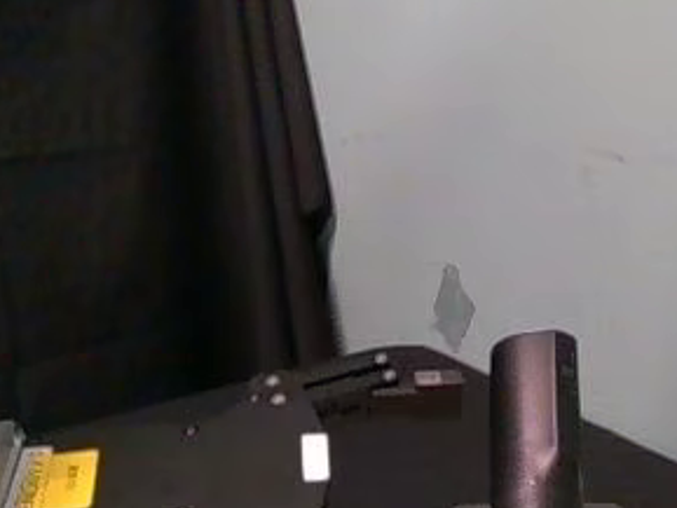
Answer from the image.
> Which sits further from the lens, the marker at (537, 452) or the point at (643, 153)? Answer in a sentence.
The point at (643, 153) lies farther out.
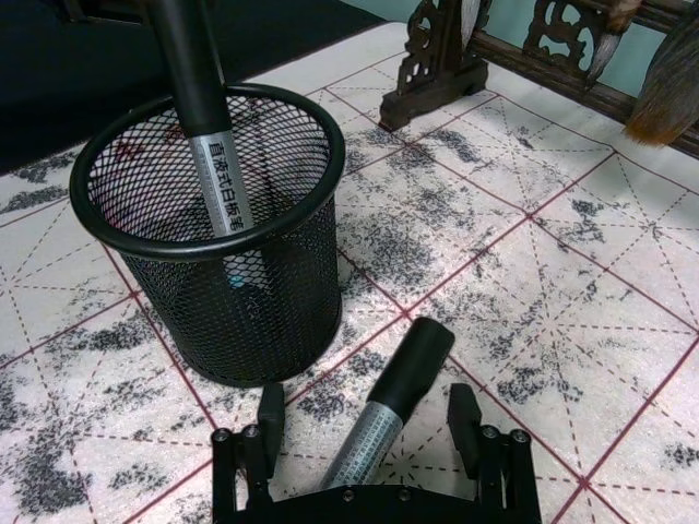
> Which sits further from the lens, the point at (442, 214) or the point at (271, 373)? Answer in a sentence.
The point at (442, 214) lies farther out.
